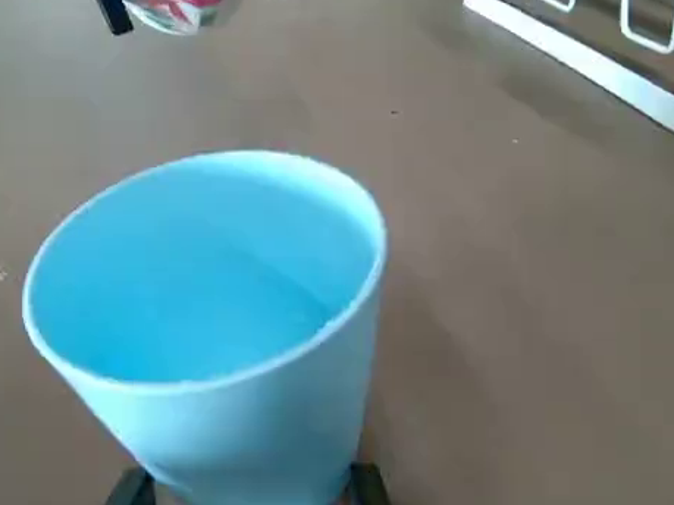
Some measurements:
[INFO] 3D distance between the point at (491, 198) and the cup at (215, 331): 15.4 centimeters
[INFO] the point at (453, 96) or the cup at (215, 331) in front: the cup at (215, 331)
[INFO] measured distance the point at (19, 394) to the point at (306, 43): 31.9 centimeters
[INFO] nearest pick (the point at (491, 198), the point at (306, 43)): the point at (491, 198)
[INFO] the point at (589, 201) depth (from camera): 24.8 centimeters
